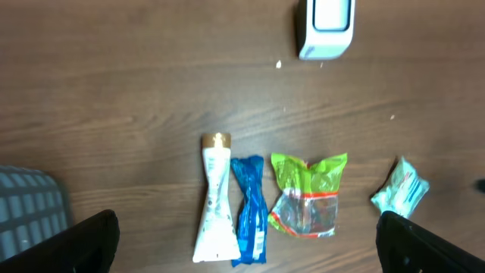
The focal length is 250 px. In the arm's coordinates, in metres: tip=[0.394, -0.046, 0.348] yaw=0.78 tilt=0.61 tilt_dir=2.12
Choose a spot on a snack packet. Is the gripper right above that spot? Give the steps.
Snack packet: pixel (246, 167)
Going straight down, the gripper lands at: (211, 183)
Offset right in the image: about 0.059 m
Offset up in the image: about 0.028 m
Image right, in the arm's axes = (cos(yaw), sin(yaw)) = (cos(0.78), sin(0.78)) = (0.711, 0.703)
Image up, in the arm's axes = (-sin(yaw), cos(yaw)) = (-0.703, 0.711)
Move = offset right * image right + offset up * image up = 0.059 * (0.711, 0.703) + 0.028 * (-0.703, 0.711) = (0.022, 0.061) m
New position = tip + move = (0.394, -0.046) + (0.022, 0.061) = (0.416, 0.015) m
Distance to move = sqrt(0.022^2 + 0.061^2) = 0.065 m
Lined up (within 0.02 m)? 0.065 >= 0.02, so no
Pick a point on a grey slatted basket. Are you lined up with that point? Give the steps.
Grey slatted basket: pixel (35, 216)
Going straight down, the gripper lands at: (211, 183)
Offset right in the image: about -0.213 m
Offset up in the image: about -0.037 m
Image right, in the arm's axes = (cos(yaw), sin(yaw)) = (cos(0.78), sin(0.78)) = (0.711, 0.703)
Image up, in the arm's axes = (-sin(yaw), cos(yaw)) = (-0.703, 0.711)
Move = offset right * image right + offset up * image up = -0.213 * (0.711, 0.703) + (-0.037) * (-0.703, 0.711) = (-0.125, -0.176) m
New position = tip + move = (0.394, -0.046) + (-0.125, -0.176) = (0.269, -0.222) m
Distance to move = sqrt((-0.125)^2 + (-0.176)^2) = 0.216 m
Lined up (within 0.02 m)? 0.216 >= 0.02, so no
